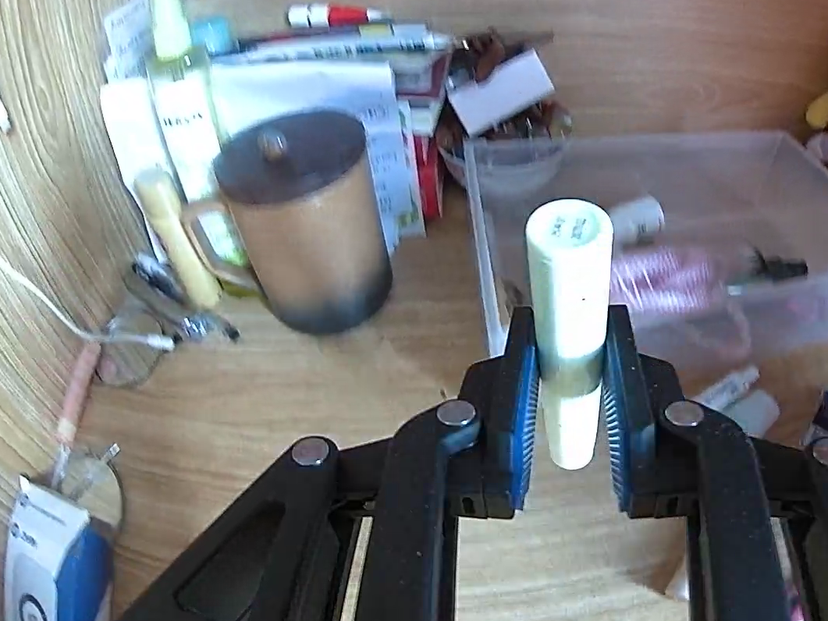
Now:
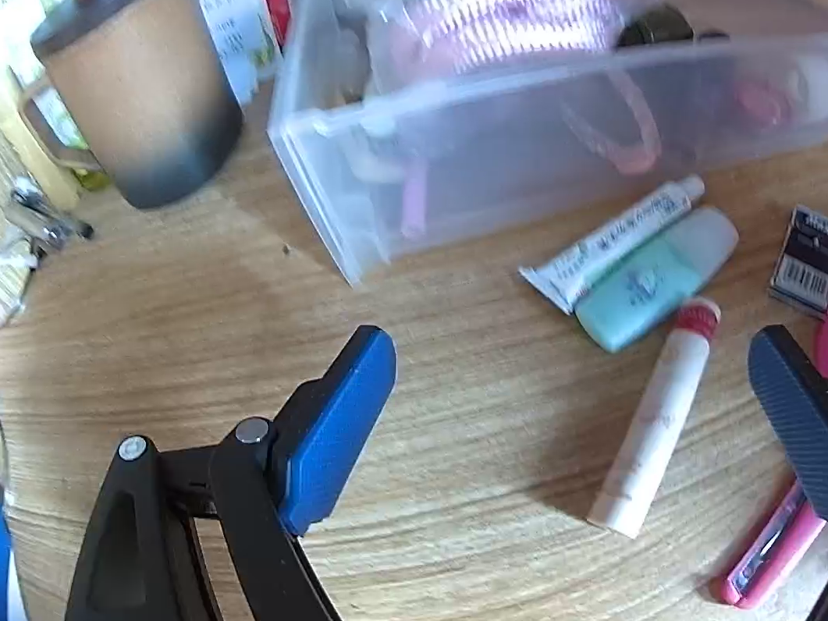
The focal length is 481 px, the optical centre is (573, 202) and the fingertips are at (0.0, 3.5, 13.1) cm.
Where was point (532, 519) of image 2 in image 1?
[627, 592]
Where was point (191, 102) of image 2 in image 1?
[363, 263]
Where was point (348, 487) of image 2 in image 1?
[495, 568]
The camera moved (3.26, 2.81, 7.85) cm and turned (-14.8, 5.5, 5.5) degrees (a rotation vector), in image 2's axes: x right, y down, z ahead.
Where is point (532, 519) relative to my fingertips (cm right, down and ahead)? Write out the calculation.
In image 1: (627, 592)
Lens distortion: too large to triangulate
Depth ≈ 12.0 cm
Right of the camera ≈ -1.2 cm
Down from the camera ≈ 9.4 cm
Offset = (right, down, depth) - fingertips = (-1.2, 9.4, 12.0) - (0.0, 3.5, 13.1) = (-1.2, 5.9, -1.1) cm
Between the fingers? no
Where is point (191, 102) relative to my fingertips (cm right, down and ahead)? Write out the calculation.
In image 1: (363, 263)
Lens distortion: too large to triangulate
Depth ≈ 16.4 cm
Right of the camera ≈ -17.3 cm
Down from the camera ≈ -4.5 cm
Offset = (right, down, depth) - fingertips = (-17.3, -4.5, 16.4) - (0.0, 3.5, 13.1) = (-17.3, -8.0, 3.3) cm
Between the fingers? no
